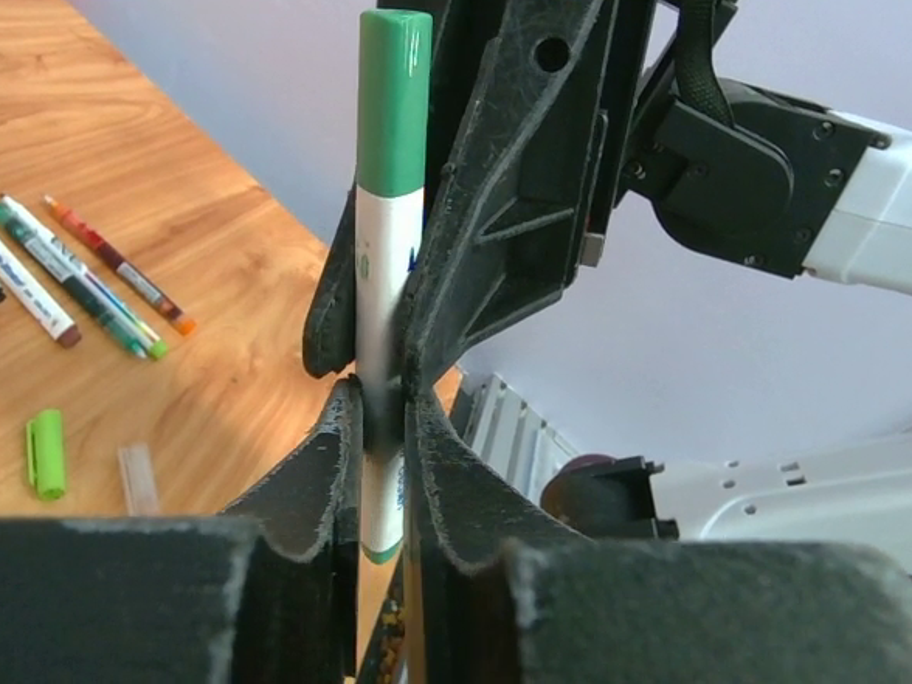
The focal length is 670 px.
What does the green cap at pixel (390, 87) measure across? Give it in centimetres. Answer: ~1 cm
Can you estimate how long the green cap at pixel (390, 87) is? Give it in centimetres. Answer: ~3 cm
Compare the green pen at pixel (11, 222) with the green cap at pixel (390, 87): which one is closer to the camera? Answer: the green cap
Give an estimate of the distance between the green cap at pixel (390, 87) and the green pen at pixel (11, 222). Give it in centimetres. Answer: ~34 cm
